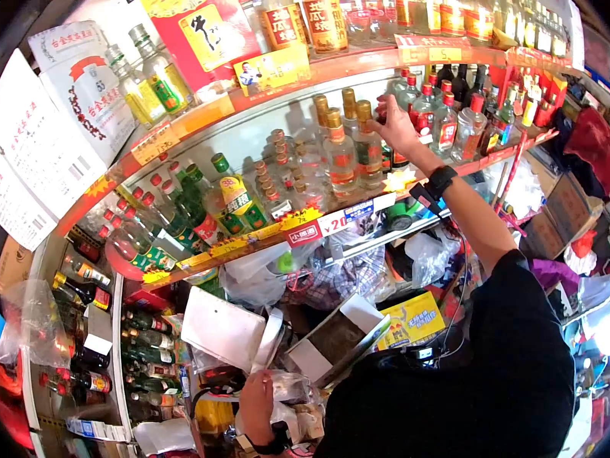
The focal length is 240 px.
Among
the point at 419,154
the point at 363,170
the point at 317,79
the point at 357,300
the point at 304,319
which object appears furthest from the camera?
the point at 304,319

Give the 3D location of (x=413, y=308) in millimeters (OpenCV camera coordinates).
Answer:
(671, 490, 1279)

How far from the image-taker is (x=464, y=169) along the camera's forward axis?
2.114ft

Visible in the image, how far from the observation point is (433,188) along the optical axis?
36.5cm

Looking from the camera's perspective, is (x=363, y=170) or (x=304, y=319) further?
(x=304, y=319)

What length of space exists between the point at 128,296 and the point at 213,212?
2.826 feet

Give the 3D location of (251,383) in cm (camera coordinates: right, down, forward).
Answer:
(-12.4, 35.1, 44.2)

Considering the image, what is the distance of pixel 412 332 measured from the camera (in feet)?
3.914

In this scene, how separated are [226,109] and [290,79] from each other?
109 millimetres

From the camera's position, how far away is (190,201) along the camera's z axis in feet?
1.775

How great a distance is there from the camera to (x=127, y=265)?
0.851m

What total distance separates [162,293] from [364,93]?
1315 mm

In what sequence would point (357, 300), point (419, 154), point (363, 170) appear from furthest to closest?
point (357, 300) → point (363, 170) → point (419, 154)

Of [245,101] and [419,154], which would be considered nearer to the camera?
[245,101]

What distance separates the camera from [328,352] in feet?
2.510

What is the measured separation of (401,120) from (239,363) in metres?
0.944

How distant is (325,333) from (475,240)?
2.178ft

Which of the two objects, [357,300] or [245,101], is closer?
[245,101]

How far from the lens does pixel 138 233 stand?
50.3cm

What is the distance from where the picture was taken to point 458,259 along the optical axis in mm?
1052

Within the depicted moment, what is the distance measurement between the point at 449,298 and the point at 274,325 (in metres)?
1.128

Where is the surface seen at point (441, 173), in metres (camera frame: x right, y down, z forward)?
(0.231, -0.097, 0.342)

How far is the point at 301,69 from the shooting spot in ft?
0.980
